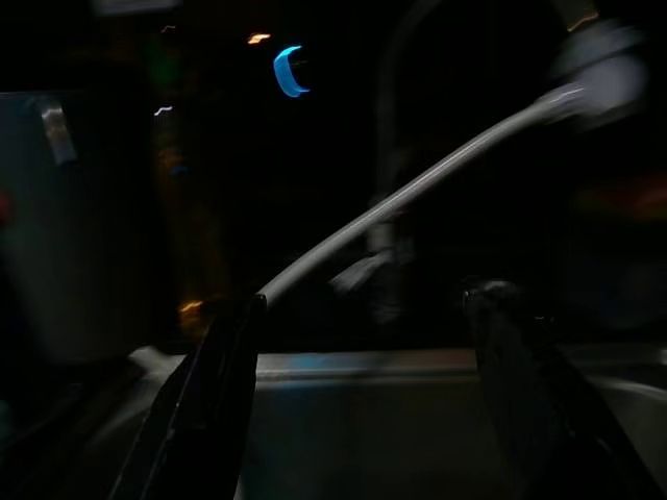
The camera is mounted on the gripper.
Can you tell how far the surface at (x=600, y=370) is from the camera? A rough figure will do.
The camera is 15 inches from the surface at (x=600, y=370).
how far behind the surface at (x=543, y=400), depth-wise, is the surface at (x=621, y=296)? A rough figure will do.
Looks like 13 inches.
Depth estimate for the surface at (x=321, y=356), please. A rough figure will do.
Looks like 16 inches.
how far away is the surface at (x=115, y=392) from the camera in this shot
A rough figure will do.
That's 15 inches.
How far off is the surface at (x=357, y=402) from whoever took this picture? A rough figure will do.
15 inches, roughly.
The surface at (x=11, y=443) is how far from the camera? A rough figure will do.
The camera is 11 inches from the surface at (x=11, y=443).
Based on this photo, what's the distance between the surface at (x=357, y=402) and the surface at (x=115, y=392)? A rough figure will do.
~9 inches
